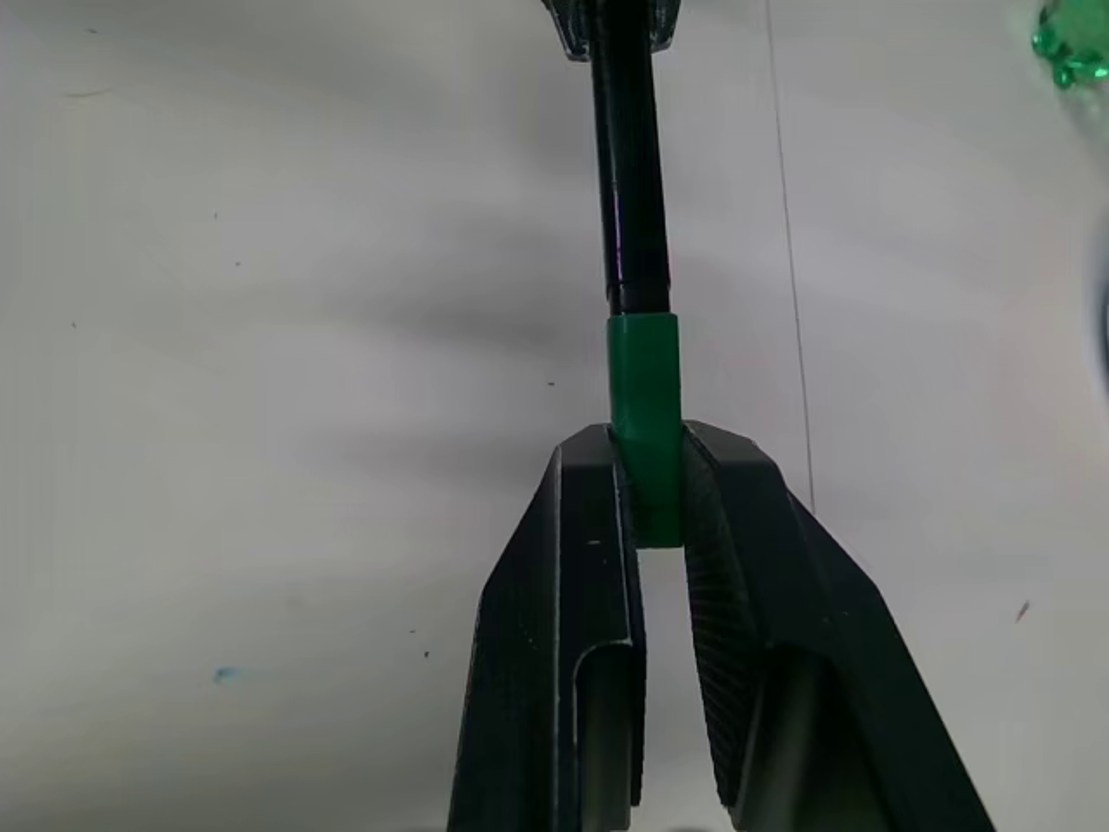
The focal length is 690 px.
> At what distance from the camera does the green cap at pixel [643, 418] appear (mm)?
94
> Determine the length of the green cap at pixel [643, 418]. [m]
0.032
